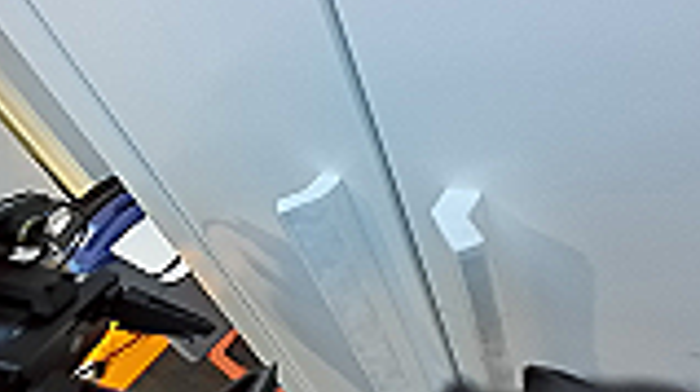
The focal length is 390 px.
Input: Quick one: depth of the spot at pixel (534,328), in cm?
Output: About 16.6 cm from the camera.
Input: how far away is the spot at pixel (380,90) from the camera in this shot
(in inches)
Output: That's 5.4 in.
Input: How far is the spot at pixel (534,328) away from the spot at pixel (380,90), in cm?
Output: Close to 12.0 cm.
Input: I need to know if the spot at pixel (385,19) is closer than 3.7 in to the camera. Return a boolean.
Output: false
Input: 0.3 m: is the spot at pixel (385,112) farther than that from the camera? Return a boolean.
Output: false
